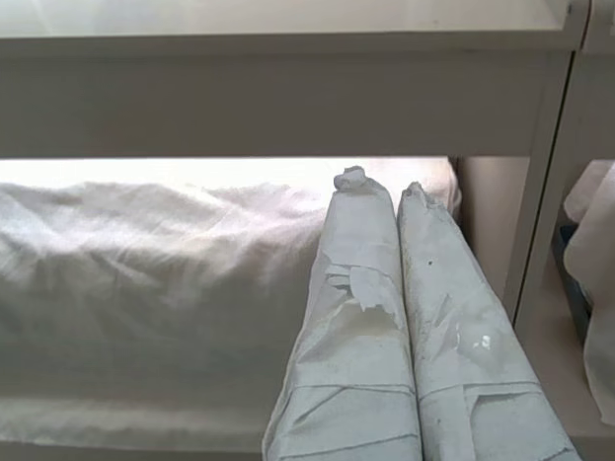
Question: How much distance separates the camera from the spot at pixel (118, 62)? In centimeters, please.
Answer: 46.0 centimetres

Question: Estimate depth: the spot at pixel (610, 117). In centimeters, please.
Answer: 46.0 centimetres

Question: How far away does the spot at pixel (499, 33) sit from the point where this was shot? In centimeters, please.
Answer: 41.9 centimetres

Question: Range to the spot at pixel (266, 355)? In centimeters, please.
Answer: 75.9 centimetres

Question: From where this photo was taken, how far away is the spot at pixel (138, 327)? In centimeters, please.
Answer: 77.7 centimetres

